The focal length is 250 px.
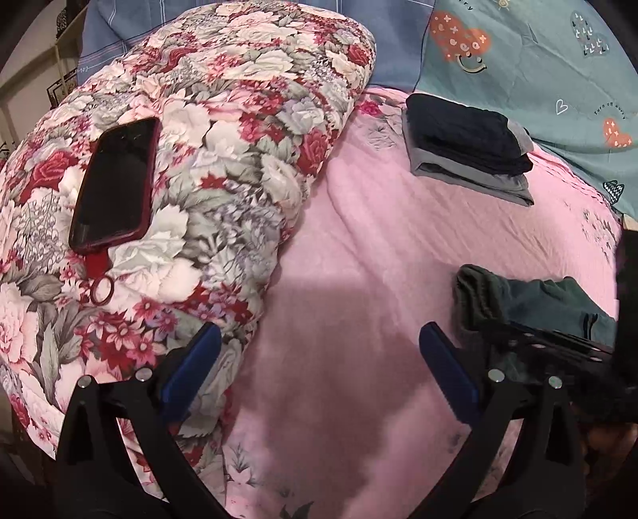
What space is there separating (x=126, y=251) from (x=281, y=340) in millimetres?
142

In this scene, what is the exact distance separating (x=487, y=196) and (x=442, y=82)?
377mm

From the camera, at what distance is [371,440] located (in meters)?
0.147

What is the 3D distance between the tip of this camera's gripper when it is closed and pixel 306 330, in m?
0.079

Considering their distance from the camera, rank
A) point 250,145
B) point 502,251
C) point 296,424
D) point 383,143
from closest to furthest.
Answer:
point 296,424, point 250,145, point 502,251, point 383,143

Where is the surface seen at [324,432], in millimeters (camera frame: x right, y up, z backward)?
(5, -136, -152)

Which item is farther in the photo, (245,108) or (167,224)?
(245,108)

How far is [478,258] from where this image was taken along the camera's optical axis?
9.85 inches

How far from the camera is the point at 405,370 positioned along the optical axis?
7.14 inches

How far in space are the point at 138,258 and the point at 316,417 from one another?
171 millimetres

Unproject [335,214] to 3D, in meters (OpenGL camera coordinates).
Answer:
(0.020, 0.045, -0.278)

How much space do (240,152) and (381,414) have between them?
23.3 cm

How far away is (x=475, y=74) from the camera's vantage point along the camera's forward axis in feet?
1.258

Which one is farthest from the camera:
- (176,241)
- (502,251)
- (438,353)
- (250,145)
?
(502,251)

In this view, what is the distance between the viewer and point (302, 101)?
22.6 centimetres

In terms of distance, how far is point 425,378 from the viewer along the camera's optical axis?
0.578ft

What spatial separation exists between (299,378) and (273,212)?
131 mm

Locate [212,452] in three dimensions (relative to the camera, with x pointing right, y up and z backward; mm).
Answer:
(-76, -143, -121)

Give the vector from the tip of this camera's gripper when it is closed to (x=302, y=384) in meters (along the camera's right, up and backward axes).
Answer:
(-0.012, -0.068, -0.045)

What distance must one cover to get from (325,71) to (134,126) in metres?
0.251

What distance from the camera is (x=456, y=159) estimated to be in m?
0.312

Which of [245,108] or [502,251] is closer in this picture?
[245,108]

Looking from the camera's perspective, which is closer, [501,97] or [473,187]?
[473,187]

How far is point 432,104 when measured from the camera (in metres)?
0.336

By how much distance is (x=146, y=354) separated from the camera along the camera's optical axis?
0.095m

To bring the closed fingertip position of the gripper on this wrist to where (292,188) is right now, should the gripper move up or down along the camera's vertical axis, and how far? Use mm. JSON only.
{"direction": "up", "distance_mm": 91}

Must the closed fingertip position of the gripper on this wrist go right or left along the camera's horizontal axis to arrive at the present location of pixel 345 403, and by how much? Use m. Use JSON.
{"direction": "right", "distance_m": 0.021}
